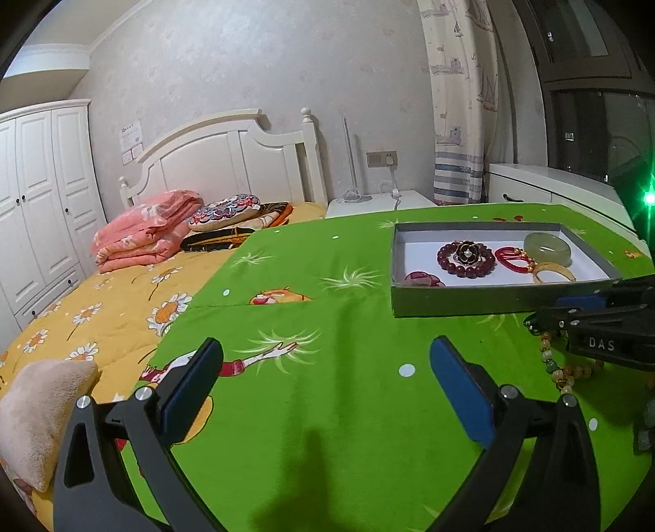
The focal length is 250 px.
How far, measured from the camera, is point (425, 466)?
0.103 m

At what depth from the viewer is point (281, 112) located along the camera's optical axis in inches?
48.83

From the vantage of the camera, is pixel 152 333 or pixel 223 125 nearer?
pixel 152 333

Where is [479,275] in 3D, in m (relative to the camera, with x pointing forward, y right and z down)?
(0.249, 0.173, 0.007)

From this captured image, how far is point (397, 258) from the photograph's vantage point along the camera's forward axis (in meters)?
0.293

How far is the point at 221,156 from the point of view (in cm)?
133.8

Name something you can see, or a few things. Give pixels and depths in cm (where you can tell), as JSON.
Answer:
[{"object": "multicoloured beaded bracelet", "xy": [552, 364]}, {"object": "yellow flowered quilt", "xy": [102, 310]}, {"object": "nightstand", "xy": [377, 202], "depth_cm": 124.0}, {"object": "grey tray", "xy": [470, 300], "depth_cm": 19.5}, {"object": "white wardrobe", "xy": [41, 196]}, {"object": "green cloth", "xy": [328, 409], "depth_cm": 15.3}]

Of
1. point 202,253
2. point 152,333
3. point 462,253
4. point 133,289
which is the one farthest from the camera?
point 202,253

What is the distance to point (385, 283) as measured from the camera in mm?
279

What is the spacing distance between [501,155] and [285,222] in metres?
1.048

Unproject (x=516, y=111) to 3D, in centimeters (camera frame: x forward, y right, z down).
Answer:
(70.1, 82.8, -68.9)

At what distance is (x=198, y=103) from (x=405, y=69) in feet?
4.203

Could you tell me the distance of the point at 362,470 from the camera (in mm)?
109

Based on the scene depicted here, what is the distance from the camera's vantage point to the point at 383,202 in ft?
3.985

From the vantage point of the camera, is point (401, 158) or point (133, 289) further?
point (401, 158)

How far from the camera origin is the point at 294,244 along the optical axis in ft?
1.419

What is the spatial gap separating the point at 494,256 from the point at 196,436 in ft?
1.234

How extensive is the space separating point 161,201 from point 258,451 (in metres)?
1.437
